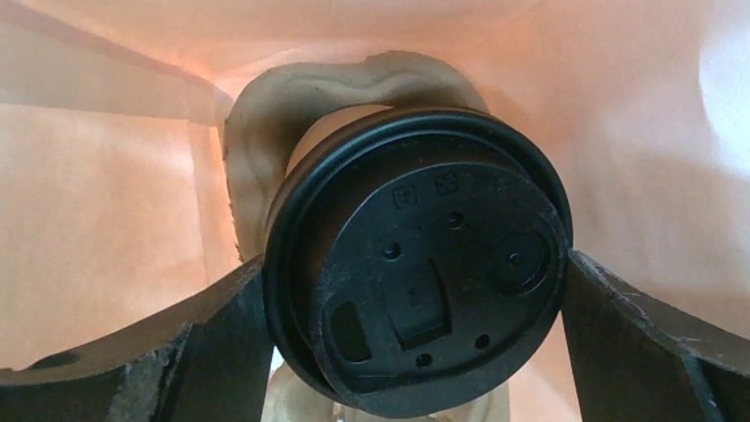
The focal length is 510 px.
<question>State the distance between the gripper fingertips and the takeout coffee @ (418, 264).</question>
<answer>Approximately 28 millimeters.</answer>
